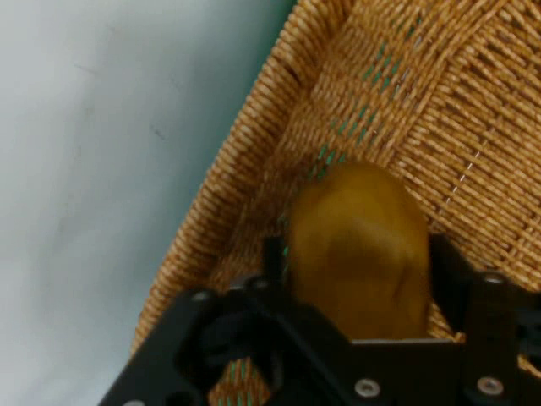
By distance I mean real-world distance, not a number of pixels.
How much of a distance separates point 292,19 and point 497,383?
4.28 inches

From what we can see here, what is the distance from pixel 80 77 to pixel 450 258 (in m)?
0.192

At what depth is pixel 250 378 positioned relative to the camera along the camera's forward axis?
0.215 m

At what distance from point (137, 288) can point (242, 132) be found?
0.126 meters

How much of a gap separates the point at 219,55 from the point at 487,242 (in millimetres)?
140

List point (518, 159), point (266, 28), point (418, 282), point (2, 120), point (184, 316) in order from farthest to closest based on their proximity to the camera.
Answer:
point (2, 120), point (266, 28), point (518, 159), point (418, 282), point (184, 316)

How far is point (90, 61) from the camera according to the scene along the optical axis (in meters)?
0.251

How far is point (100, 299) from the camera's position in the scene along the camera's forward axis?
0.832 ft

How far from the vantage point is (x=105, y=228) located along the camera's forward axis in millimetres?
252

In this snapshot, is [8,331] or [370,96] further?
[8,331]

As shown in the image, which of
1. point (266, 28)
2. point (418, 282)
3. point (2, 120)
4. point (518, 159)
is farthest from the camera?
point (2, 120)

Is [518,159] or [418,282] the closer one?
[418,282]

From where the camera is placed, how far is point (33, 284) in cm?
26.3

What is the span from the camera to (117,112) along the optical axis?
0.816 ft

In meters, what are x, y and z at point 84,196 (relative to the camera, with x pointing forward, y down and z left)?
(0.254, -0.003, 0.092)

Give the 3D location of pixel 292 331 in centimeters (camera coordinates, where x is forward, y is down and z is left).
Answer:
(11.6, 2.9, -0.5)

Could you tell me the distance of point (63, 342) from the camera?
0.850ft

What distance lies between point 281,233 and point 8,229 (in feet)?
0.510

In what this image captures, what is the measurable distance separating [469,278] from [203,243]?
3.20 inches

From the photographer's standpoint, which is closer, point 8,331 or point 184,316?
point 184,316

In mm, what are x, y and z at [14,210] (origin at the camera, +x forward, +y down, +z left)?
(264, 4, 131)

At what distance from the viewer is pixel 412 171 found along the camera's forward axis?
0.205 m

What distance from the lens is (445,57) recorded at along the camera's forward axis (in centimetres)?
19.8
